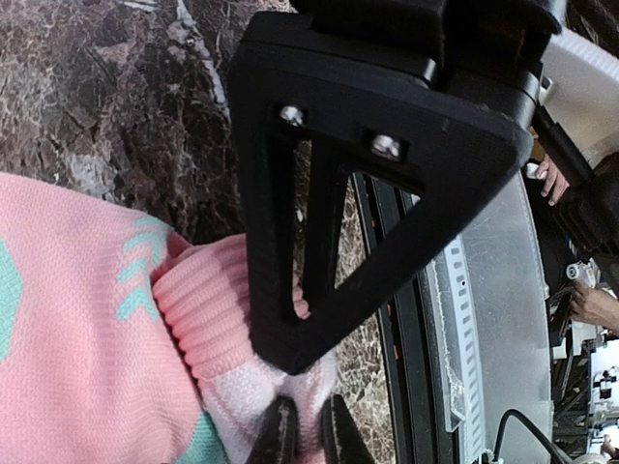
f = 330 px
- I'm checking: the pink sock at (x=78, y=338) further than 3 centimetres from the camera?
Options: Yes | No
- Yes
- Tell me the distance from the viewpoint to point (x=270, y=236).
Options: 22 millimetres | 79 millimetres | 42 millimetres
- 79 millimetres
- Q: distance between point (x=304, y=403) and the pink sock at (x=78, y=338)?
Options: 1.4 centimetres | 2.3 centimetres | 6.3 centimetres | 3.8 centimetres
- 6.3 centimetres
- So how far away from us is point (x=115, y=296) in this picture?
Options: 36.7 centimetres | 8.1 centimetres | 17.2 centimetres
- 8.1 centimetres
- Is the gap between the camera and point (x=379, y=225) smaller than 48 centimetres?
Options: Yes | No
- Yes
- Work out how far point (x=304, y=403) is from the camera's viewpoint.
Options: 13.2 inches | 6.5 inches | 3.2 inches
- 3.2 inches
